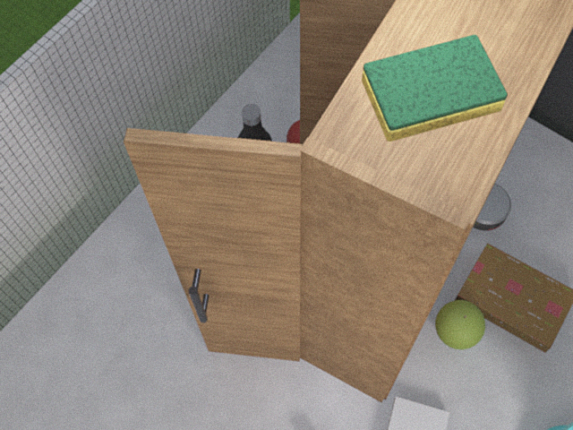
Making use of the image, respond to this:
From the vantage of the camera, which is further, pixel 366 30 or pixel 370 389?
pixel 370 389

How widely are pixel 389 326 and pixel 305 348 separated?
12.41 inches

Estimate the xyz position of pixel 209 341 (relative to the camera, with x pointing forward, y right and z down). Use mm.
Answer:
(1213, -121, 201)

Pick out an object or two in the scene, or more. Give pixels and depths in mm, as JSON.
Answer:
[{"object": "sponge", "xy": [432, 87], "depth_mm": 643}]

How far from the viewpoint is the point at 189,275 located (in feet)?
3.091

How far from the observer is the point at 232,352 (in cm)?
125.8

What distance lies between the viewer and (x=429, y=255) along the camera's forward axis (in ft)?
2.256

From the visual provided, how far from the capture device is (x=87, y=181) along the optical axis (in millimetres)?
1413

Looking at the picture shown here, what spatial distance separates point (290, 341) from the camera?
1.159m

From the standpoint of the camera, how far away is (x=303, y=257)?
85.9cm

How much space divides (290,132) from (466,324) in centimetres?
46.0

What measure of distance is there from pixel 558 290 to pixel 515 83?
2.284 ft

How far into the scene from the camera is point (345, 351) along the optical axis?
1.092m

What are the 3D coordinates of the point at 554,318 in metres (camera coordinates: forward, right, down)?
(1.255, 0.440, 0.170)

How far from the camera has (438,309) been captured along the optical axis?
1298 millimetres

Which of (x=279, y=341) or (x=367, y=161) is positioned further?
(x=279, y=341)

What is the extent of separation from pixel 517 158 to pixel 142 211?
0.696 m

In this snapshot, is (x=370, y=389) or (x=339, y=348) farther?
(x=370, y=389)
